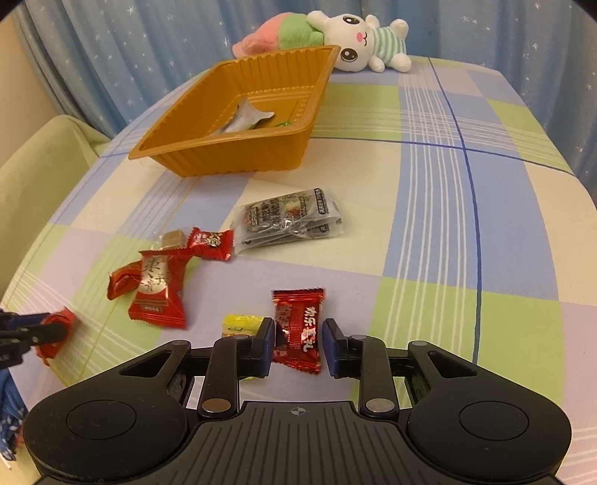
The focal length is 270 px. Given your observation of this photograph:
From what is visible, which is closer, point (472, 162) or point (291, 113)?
point (472, 162)

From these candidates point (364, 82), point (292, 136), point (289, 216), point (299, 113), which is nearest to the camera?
point (289, 216)

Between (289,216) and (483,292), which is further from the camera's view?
(289,216)

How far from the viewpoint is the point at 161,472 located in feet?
0.111

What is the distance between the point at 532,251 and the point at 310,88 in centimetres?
38.0

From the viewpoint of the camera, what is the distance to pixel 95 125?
1000 mm

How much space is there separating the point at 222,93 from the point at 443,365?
1.539ft

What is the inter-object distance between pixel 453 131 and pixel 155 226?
1.172 ft

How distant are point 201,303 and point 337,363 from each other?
0.143 m

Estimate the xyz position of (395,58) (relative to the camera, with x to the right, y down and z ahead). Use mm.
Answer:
(175, -358, 385)

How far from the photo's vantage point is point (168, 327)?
0.197m

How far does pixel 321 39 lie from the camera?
1.276 feet

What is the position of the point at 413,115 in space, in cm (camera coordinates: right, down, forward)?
(14.8, -18.3, 30.2)

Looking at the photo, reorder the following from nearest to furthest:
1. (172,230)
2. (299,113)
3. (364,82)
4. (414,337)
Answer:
(414,337)
(172,230)
(299,113)
(364,82)

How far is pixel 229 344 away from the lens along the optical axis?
8.8 cm

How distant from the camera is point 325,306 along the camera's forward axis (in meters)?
0.184

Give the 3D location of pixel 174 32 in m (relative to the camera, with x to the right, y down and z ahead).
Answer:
(-0.397, -0.725, 0.609)

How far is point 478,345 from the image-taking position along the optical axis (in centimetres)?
14.4

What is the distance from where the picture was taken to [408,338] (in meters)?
0.159

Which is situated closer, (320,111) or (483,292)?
(483,292)

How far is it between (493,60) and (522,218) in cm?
55.1

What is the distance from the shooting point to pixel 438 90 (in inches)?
13.37

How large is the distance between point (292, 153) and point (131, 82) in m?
1.098
